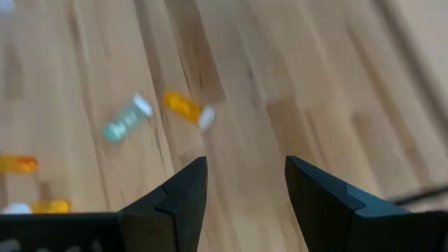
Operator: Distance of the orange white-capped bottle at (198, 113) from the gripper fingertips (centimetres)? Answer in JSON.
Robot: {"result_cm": 18.4}
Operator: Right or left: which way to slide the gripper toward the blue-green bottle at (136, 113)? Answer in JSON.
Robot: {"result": "left"}
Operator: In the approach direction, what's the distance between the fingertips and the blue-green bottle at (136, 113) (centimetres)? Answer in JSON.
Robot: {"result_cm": 17.6}
